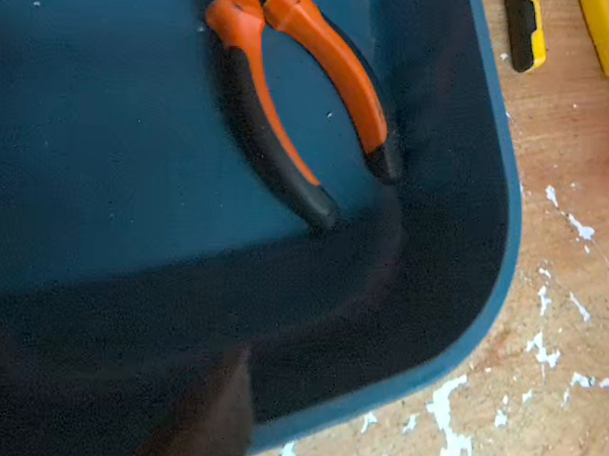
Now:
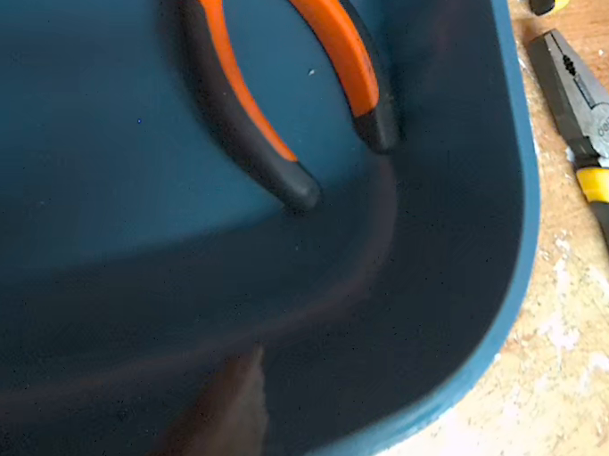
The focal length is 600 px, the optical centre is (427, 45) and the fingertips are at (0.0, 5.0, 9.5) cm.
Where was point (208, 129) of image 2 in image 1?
[245, 158]
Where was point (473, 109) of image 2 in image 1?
[467, 148]
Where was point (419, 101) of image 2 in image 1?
[420, 141]
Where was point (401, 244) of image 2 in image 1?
[403, 260]
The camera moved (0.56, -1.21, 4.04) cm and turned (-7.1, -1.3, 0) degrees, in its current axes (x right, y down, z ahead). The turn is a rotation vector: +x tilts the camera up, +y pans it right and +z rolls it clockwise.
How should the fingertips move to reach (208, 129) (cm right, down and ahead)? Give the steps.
Same point in image 1: (245, 158)
Lens distortion: small
With the camera's turn undone = (245, 158) rotated by (7.1, 1.3, 0) degrees = (262, 82)
Shift in x = 262 − 208 = 54 px
Pixels from centre = 262 − 427 = -165 px
Depth = (focal length × move right − pixels from centre × move ahead) / shift = (600 × 0.56 − (-165) × 4.04) / 54 = (336 − (-666.6)) / 54 = 1002.6 / 54 = 18.6 cm
Right of the camera ≈ -6.8 cm
Down from the camera ≈ 2.4 cm
From the fingertips = (right, down, depth) − fingertips = (-6.8, 2.4, 18.6) − (0.0, 5.0, 9.5) = (-6.8, -2.6, 9.1) cm
Would closing now pinch that exact spot? no
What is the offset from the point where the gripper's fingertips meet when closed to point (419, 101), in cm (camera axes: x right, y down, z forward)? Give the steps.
Same point in image 1: (420, 141)
Lens distortion: small, but non-square pixels can throw off triangulation
Estimated depth ≈ 20.0 cm
Right of the camera = (x − centre x) × depth / focal length = (419 − 427) × 20.0 / 600 = -0.3 cm
Down from the camera = (y − centre y) × depth / focal length = (101 − 45) × 20.0 / 600 = 1.9 cm
From the fingertips = (right, down, depth) − fingertips = (-0.3, 1.9, 20.0) − (0.0, 5.0, 9.5) = (-0.3, -3.1, 10.5) cm
Would closing now pinch that exact spot? no
